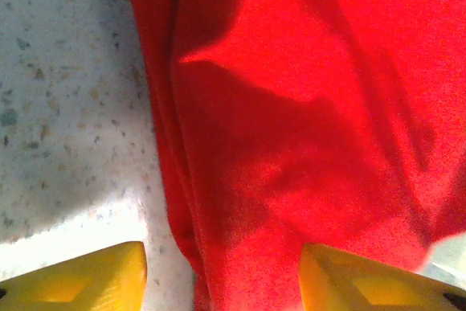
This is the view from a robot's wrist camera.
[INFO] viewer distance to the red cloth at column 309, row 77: 11.0 cm
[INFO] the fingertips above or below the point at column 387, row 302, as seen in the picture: above
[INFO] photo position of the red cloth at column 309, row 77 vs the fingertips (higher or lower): higher
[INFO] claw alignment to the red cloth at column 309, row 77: right: 3.0 cm / up: 4.4 cm
